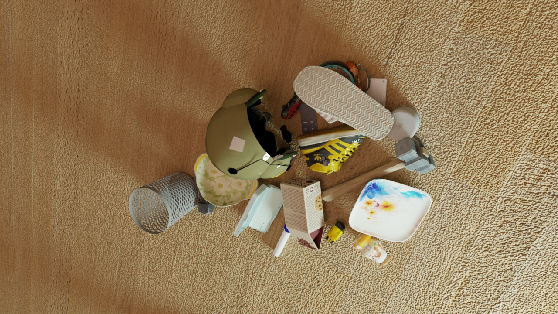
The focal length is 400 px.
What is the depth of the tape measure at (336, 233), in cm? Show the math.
Edge pixels: (343, 223), (328, 241)
Actual size ≈ 6.9 cm
Size in the image = √((343 − 328)² + (241 − 223)²) = 23 px
Depth = focal length × actual size ÷ size in the image = 400 × 6.9 ÷ 23 = 120.0 cm
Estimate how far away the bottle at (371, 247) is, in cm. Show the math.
Edge pixels: (357, 235), (387, 262)
Actual size ≈ 11.4 cm
Size in the image = √((387 − 357)² + (262 − 235)²) = 40 px
Depth = focal length × actual size ÷ size in the image = 400 × 11.4 ÷ 40 = 114.0 cm
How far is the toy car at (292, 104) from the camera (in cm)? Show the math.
Edge pixels: (299, 98), (281, 117)
Actual size ≈ 7.4 cm
Size in the image = √((299 − 281)² + (117 − 98)²) = 26 px
Depth = focal length × actual size ÷ size in the image = 400 × 7.4 ÷ 26 = 113.8 cm
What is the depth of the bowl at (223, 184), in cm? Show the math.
Edge pixels: (193, 166), (251, 196)
Actual size ≈ 20.2 cm
Size in the image = √((251 − 193)² + (196 − 166)²) = 65 px
Depth = focal length × actual size ÷ size in the image = 400 × 20.2 ÷ 65 = 124.3 cm
